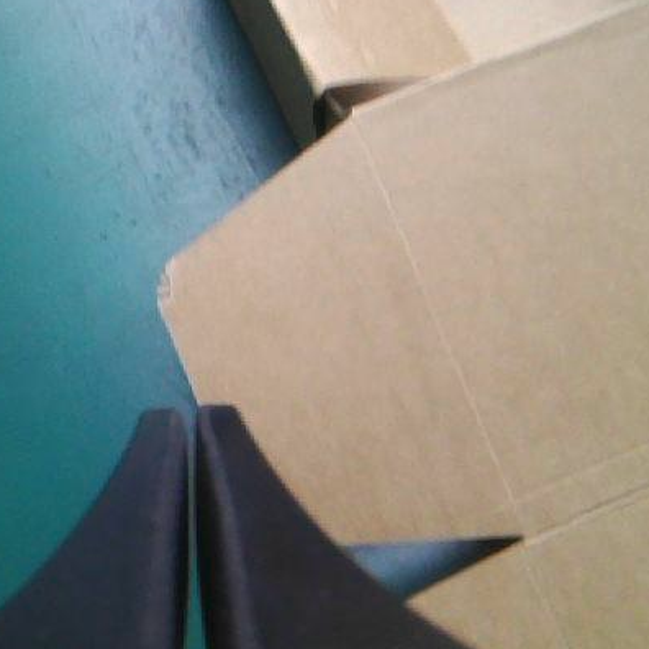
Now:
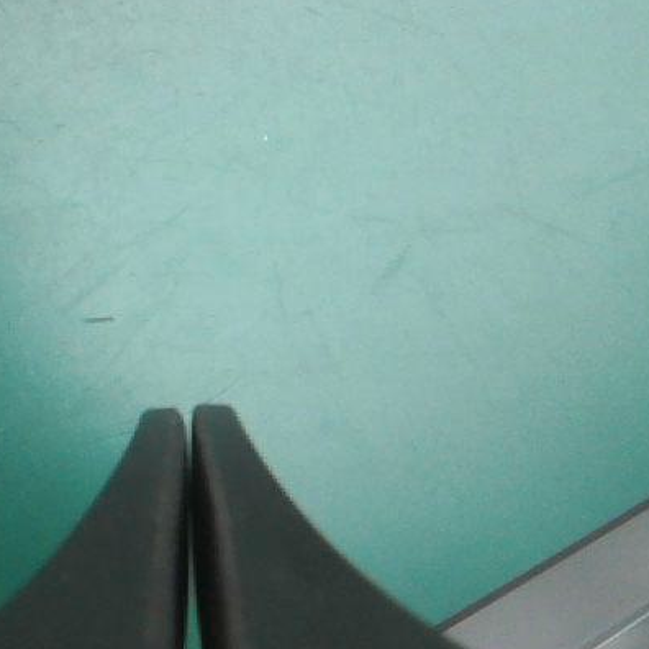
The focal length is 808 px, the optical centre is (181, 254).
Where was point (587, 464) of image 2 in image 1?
out of view
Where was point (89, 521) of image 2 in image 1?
on the gripper
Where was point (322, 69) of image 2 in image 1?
[481, 355]
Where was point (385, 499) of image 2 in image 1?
out of view
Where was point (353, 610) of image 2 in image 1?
on the gripper
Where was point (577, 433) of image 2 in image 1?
out of view
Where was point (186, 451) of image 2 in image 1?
on the gripper
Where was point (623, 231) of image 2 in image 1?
out of view
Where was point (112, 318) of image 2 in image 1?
hidden
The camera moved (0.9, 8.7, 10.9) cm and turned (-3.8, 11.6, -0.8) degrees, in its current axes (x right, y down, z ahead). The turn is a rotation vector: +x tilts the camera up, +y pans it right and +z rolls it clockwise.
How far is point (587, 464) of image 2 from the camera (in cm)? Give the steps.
In image 1: out of view, so can't triangulate
Depth by eye ≈ 26.0 cm
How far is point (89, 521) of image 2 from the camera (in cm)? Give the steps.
In image 1: it moves with the camera, so can't triangulate
Depth by eye ≈ 8.5 cm
